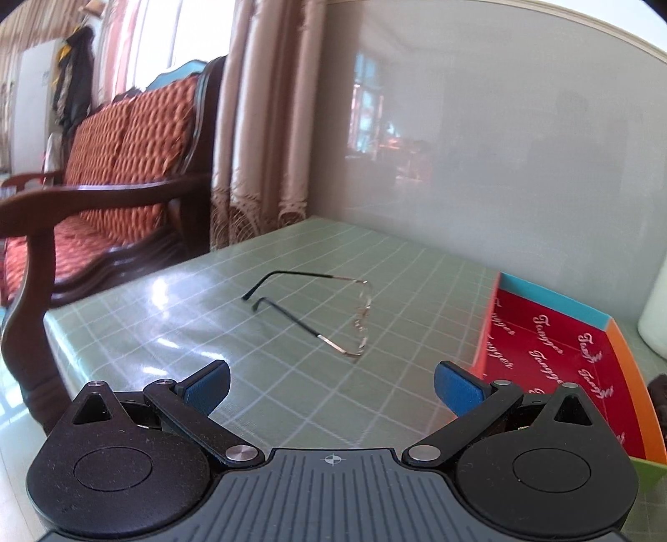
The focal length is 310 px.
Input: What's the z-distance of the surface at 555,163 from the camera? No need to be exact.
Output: 16 in.
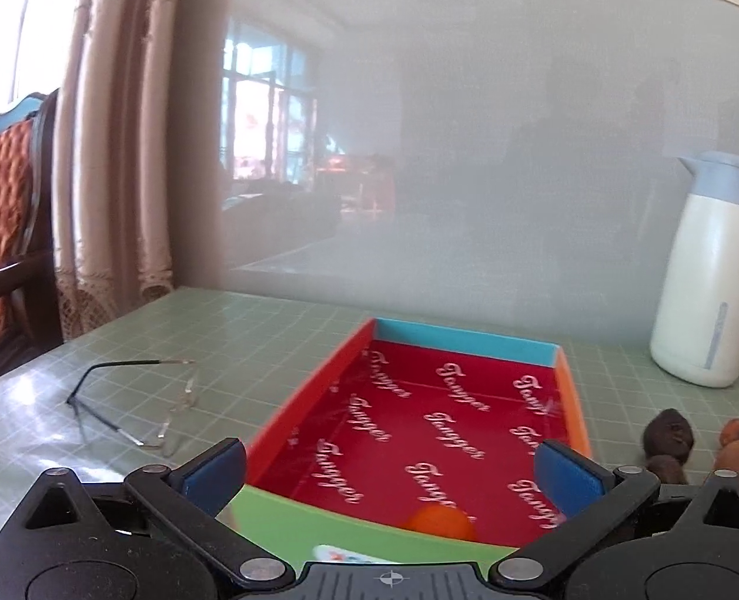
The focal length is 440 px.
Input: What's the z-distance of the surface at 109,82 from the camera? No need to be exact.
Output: 21 in.
